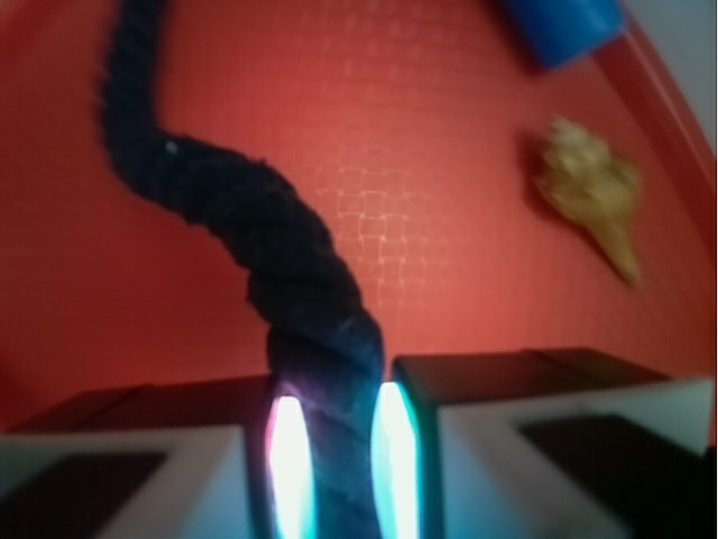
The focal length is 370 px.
| the point at column 535, row 295 to the seashell at column 594, row 190 straight line (cm) | 5 |
| camera range to the seashell at column 594, row 190 (cm) | 12 |
| sensor-to-point at column 126, row 368 distance (cm) | 13 |
| the point at column 131, row 284 depth (from camera) (cm) | 13 |
